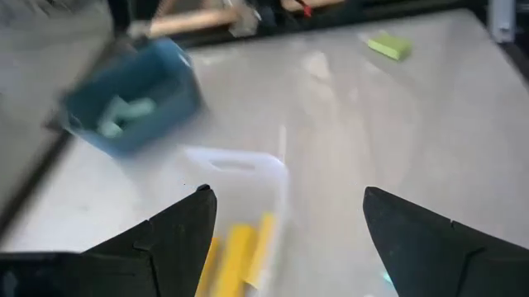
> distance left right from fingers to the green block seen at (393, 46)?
195 millimetres to the right, more or less.
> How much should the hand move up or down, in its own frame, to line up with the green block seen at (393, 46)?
Offset is 68 millimetres up.
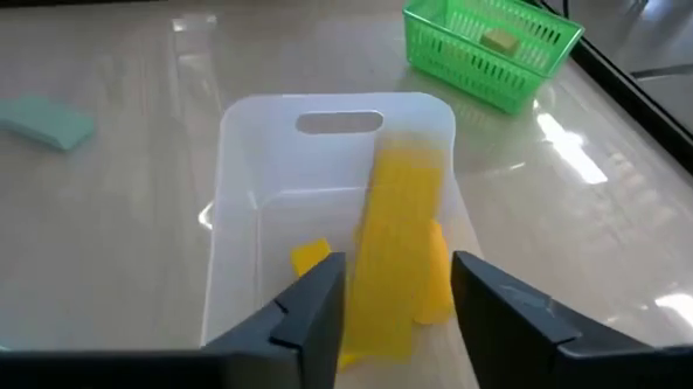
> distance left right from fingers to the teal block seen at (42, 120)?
262 millimetres to the left, more or less.
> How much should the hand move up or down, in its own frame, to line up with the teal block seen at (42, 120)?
Offset is 16 millimetres up.
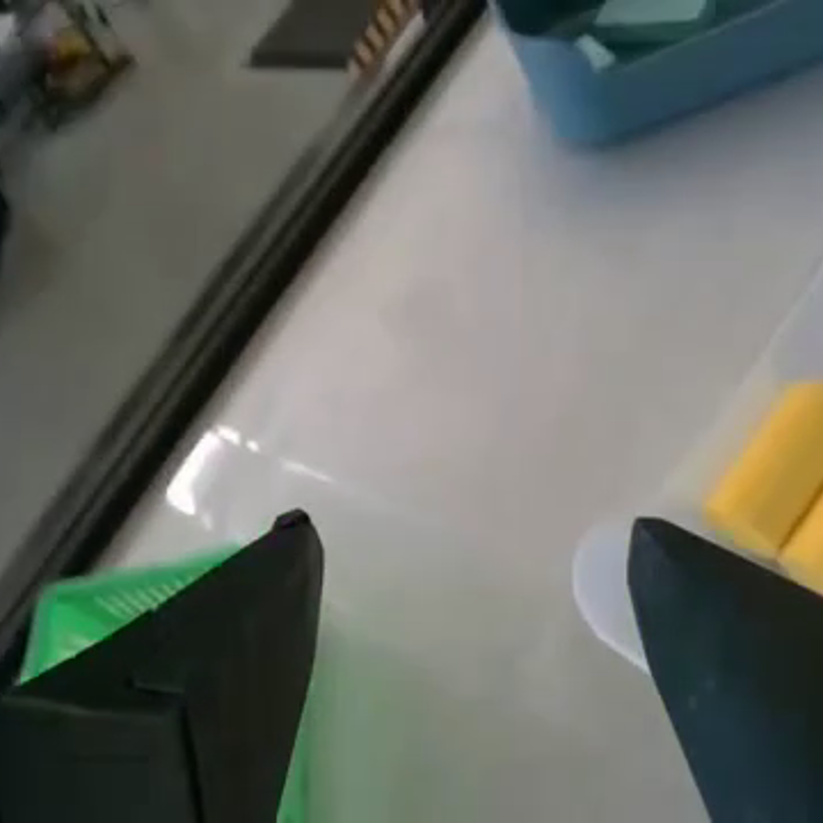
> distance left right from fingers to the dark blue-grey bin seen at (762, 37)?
159 millimetres to the right, more or less.
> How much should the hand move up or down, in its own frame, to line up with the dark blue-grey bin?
Offset is 107 millimetres up.
